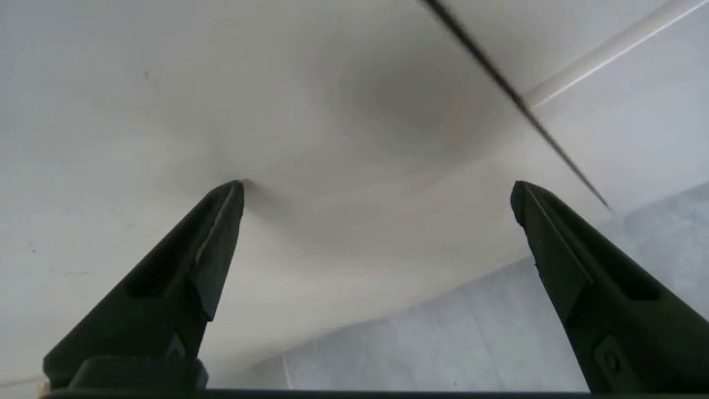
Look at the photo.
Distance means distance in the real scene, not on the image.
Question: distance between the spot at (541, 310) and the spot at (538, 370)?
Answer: 9.6 cm

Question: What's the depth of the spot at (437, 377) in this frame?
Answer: 70.4 cm

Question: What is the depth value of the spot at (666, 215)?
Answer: 50.4 cm

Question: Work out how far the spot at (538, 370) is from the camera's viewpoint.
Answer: 59.0 cm

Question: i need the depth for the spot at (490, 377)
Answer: 64.0 cm

